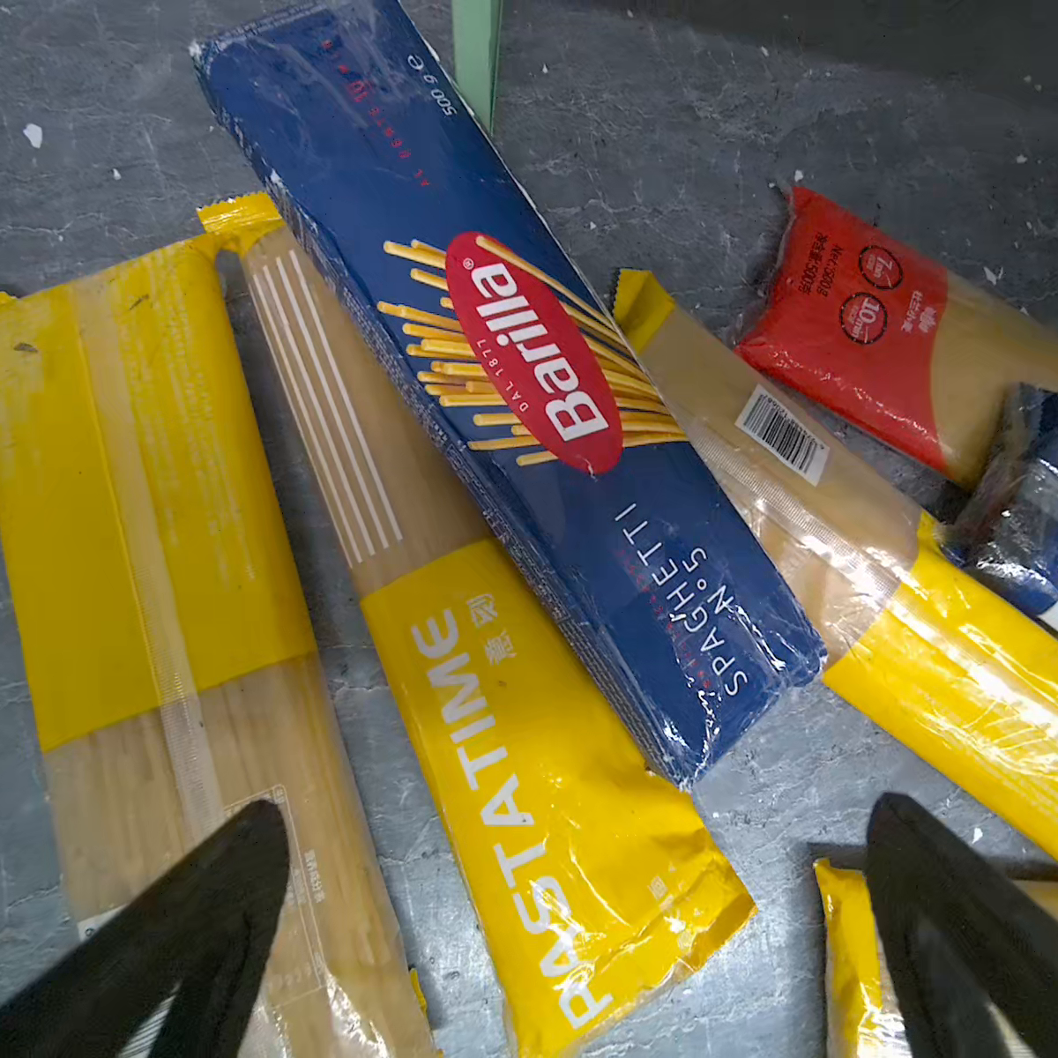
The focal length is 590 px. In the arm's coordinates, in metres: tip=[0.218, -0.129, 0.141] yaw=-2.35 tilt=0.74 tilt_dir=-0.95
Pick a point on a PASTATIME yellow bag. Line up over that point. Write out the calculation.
PASTATIME yellow bag: pixel (607, 890)
Where the gripper would land: (524, 755)
Gap right in the image ≈ 0.027 m
Gap up in the image ≈ -0.039 m
Image right, in the arm's axes = (cos(yaw), sin(yaw)) = (cos(-2.35), sin(-2.35)) = (-0.703, -0.711)
Image up, in the arm's axes = (-sin(yaw), cos(yaw)) = (0.711, -0.703)
Move = gap right × image right + gap up × image up = 0.027 × (-0.703, -0.711) + (-0.039) × (0.711, -0.703) = (-0.047, 0.008) m
New position = tip + move = (0.218, -0.129) + (-0.047, 0.008) = (0.171, -0.121) m
Length of the move = √((-0.047)² + 0.008²) = 0.048 m
Lined up before the move (within 0.02 m)? 0.048 ≥ 0.02, so no
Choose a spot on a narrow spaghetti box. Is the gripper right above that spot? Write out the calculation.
Narrow spaghetti box: pixel (501, 346)
Where the gripper would land: (524, 755)
Gap right in the image ≈ -0.012 m
Gap up in the image ≈ 0.117 m
Image right, in the arm's axes = (cos(yaw), sin(yaw)) = (cos(-2.35), sin(-2.35)) = (-0.703, -0.711)
Image up, in the arm's axes = (-sin(yaw), cos(yaw)) = (0.711, -0.703)
Move = gap right × image right + gap up × image up = -0.012 × (-0.703, -0.711) + 0.117 × (0.711, -0.703) = (0.092, -0.074) m
New position = tip + move = (0.218, -0.129) + (0.092, -0.074) = (0.310, -0.203) m
Length of the move = √(0.092² + (-0.074)²) = 0.118 m
Lined up (within 0.02 m)? 0.118 ≥ 0.02, so no
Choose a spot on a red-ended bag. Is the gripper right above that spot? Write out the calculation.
Red-ended bag: pixel (889, 339)
Where the gripper would land: (524, 755)
Gap right in the image ≈ 0.152 m
Gap up in the image ≈ 0.151 m
Image right, in the arm's axes = (cos(yaw), sin(yaw)) = (cos(-2.35), sin(-2.35)) = (-0.703, -0.711)
Image up, in the arm's axes = (-sin(yaw), cos(yaw)) = (0.711, -0.703)
Move = gap right × image right + gap up × image up = 0.152 × (-0.703, -0.711) + 0.151 × (0.711, -0.703) = (0.001, -0.214) m
New position = tip + move = (0.218, -0.129) + (0.001, -0.214) = (0.219, -0.343) m
Length of the move = √(0.001² + (-0.214)²) = 0.214 m
Lined up (within 0.02 m)? 0.214 ≥ 0.02, so no
